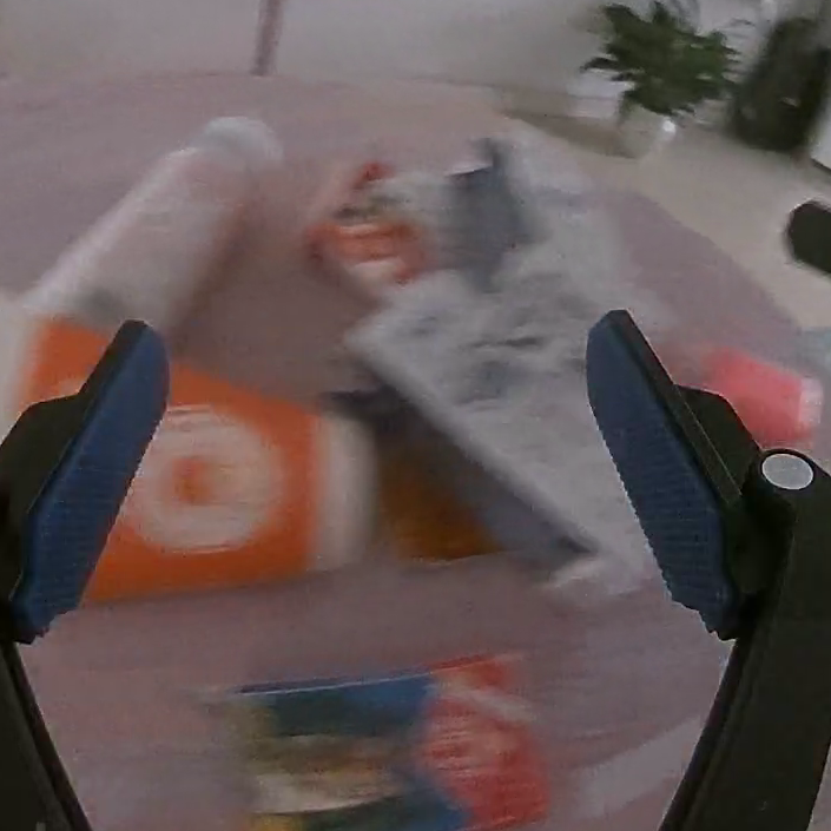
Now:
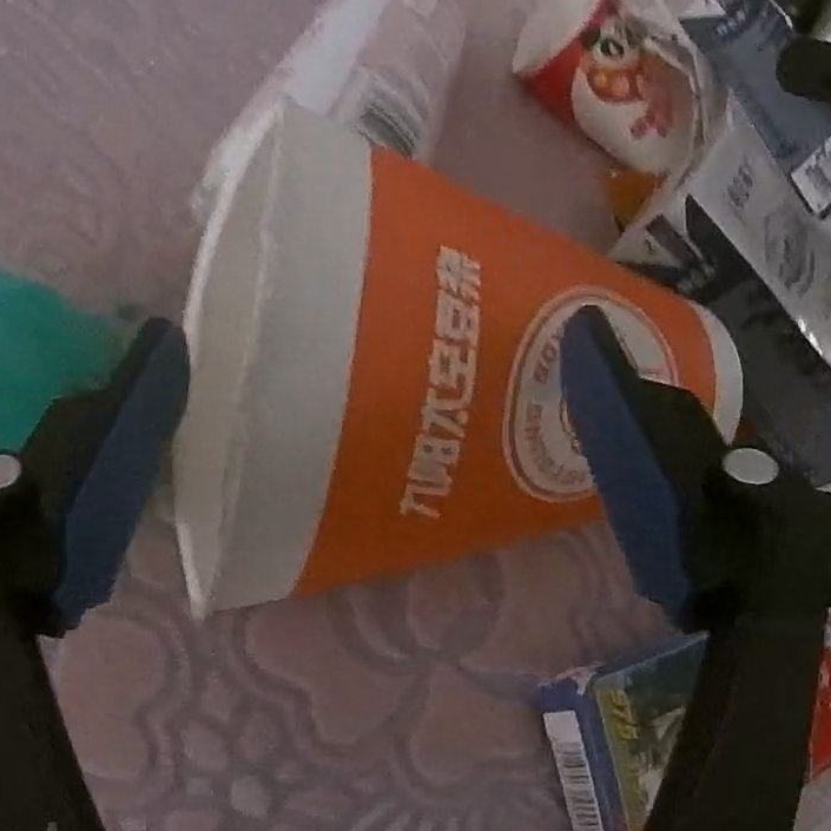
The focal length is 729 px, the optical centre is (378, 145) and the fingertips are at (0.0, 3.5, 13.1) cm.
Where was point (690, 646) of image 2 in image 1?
[336, 684]
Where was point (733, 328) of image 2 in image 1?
[407, 442]
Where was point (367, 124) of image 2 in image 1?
[86, 306]
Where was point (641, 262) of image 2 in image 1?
[343, 390]
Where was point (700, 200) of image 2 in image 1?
[380, 342]
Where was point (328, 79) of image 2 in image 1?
[69, 276]
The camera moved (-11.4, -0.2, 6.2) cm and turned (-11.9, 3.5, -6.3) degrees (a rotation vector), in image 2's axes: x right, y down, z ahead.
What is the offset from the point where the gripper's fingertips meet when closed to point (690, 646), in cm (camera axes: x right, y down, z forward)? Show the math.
Same point in image 1: (336, 684)
Lens distortion: too large to triangulate
Estimated depth: about 13.3 cm
Right of the camera: about 7.5 cm
Down from the camera: about 12.1 cm
From the fingertips = (right, down, depth) - fingertips = (7.5, 12.1, 13.3) - (0.0, 3.5, 13.1) = (7.5, 8.6, 0.2) cm
Would the fingertips close on that exact spot? no
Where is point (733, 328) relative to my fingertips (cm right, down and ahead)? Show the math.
Same point in image 1: (407, 442)
Lens distortion: too large to triangulate
Estimated depth: about 19.2 cm
Right of the camera: about 10.5 cm
Down from the camera: about 5.4 cm
From the fingertips = (right, down, depth) - fingertips = (10.5, 5.4, 19.2) - (0.0, 3.5, 13.1) = (10.5, 1.9, 6.1) cm
Would the fingertips close on that exact spot? no
